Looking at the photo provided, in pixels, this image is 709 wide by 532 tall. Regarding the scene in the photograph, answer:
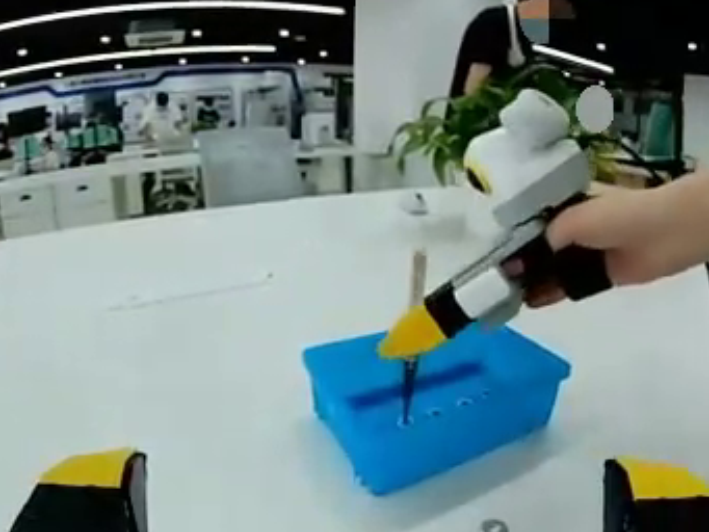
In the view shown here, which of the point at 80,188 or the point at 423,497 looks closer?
the point at 423,497

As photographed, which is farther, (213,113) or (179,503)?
(213,113)

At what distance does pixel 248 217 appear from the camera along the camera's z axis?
100.9 centimetres

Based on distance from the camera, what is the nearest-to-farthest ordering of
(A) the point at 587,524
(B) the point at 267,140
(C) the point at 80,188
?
(A) the point at 587,524 < (B) the point at 267,140 < (C) the point at 80,188

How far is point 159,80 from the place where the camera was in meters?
4.408

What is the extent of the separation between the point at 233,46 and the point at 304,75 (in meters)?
0.937

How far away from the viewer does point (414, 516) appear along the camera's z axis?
232mm

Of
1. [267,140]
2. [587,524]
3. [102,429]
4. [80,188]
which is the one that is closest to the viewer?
[587,524]

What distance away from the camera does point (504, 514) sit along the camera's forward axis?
22.6 centimetres

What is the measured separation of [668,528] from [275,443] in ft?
0.912

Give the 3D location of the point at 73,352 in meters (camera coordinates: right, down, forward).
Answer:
(-0.305, 0.096, 0.400)

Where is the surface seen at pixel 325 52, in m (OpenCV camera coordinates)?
(-0.367, -2.489, 4.711)

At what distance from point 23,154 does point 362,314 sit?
5.172 m

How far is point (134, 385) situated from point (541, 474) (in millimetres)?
345

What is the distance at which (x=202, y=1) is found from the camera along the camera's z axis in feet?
13.012

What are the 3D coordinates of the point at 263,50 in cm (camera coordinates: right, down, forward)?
(-110.0, -249.8, 461.9)

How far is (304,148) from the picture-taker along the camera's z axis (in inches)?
126.41

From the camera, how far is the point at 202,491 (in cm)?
24.8

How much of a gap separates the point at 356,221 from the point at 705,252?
785 millimetres

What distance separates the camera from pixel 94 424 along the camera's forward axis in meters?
0.298

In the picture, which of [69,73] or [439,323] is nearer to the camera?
[439,323]

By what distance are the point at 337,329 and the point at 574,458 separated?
28.2cm

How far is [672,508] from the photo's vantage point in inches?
2.58
